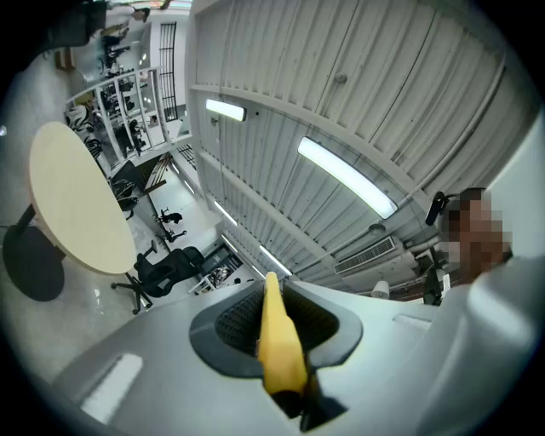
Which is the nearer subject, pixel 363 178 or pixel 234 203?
pixel 363 178

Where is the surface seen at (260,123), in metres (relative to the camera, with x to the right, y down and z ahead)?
(-0.192, -1.568, 1.840)

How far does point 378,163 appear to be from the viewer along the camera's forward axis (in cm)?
99.6

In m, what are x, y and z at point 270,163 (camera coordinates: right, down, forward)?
(-0.026, -0.991, 2.219)

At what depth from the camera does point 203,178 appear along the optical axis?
4.621 m

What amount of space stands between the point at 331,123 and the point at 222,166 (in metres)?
3.001

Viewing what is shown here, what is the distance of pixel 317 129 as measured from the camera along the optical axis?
4.510 feet

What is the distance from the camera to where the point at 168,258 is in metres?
1.186

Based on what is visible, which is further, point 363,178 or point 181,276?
point 181,276

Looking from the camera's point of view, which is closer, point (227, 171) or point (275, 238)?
point (227, 171)

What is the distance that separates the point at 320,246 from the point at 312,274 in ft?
4.473

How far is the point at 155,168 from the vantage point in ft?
16.559

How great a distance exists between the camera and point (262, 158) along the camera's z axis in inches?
89.62

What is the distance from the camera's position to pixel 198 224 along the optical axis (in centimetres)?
538.4

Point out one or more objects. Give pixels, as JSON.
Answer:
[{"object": "knife", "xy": [278, 346]}, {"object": "table", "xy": [73, 204]}]

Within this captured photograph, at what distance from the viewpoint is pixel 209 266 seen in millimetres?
5676

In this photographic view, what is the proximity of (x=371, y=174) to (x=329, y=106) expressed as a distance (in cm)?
92.9

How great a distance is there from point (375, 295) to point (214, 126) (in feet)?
11.978
